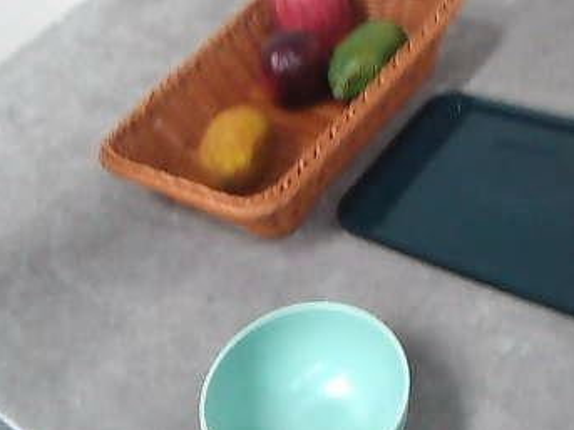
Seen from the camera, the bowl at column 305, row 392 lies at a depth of 18.3 inches.
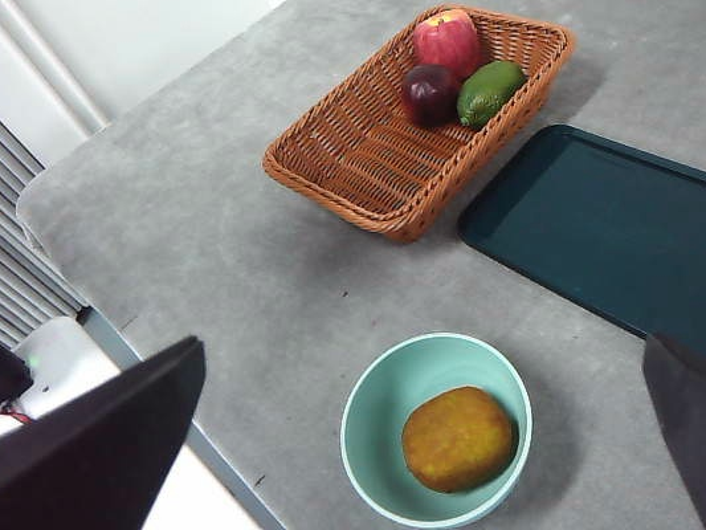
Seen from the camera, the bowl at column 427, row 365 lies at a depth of 16.7 inches.
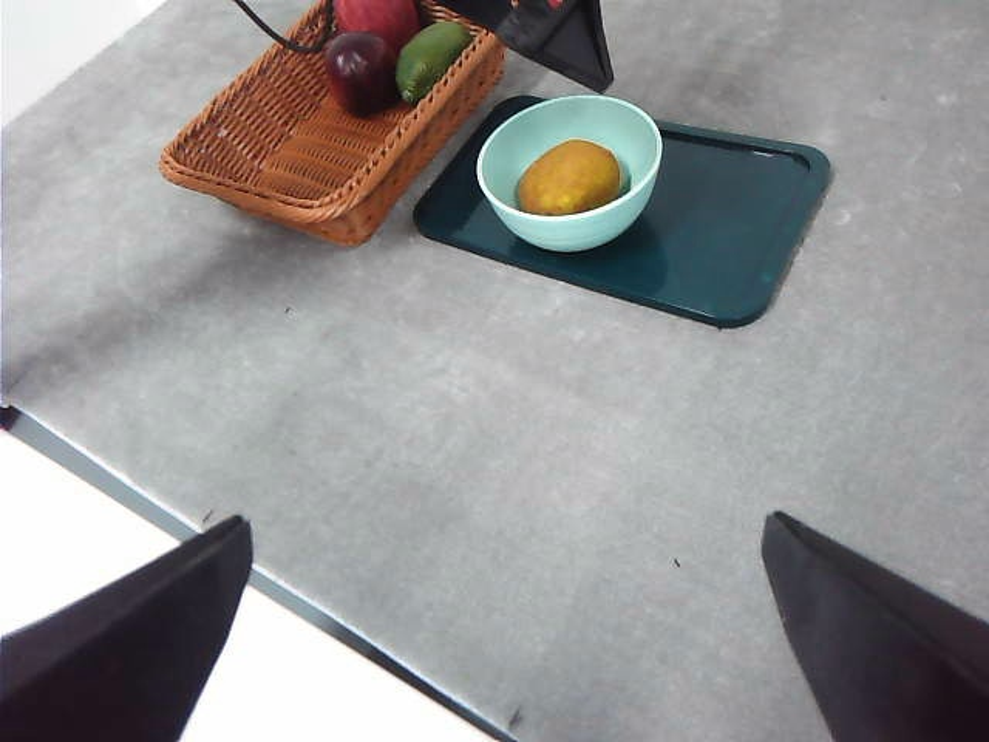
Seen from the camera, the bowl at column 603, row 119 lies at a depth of 18.9 inches.
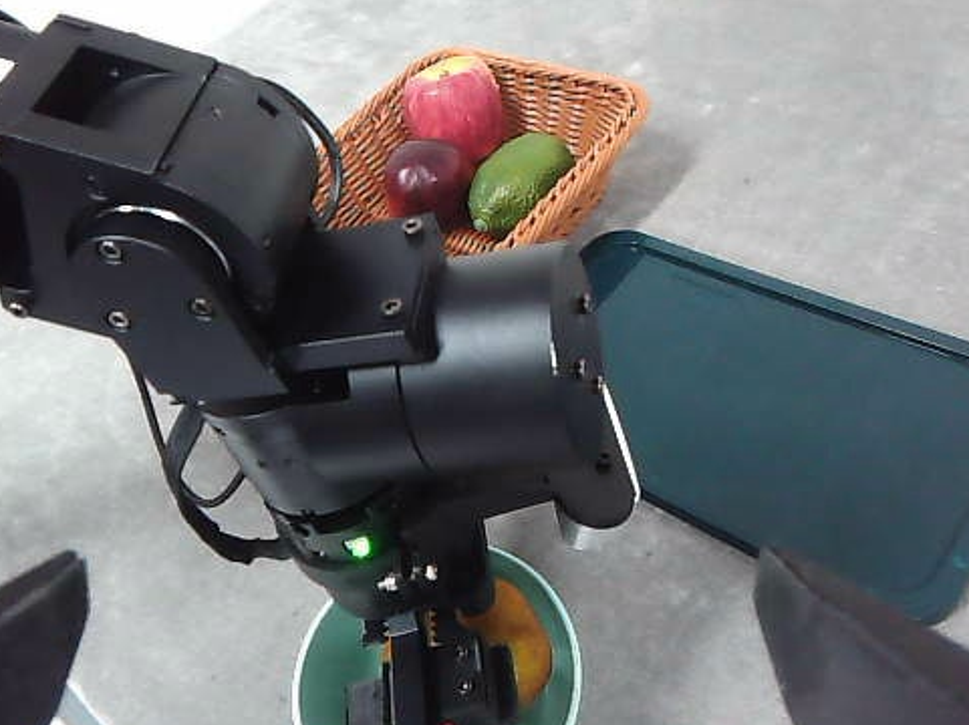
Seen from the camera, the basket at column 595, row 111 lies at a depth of 23.8 inches.
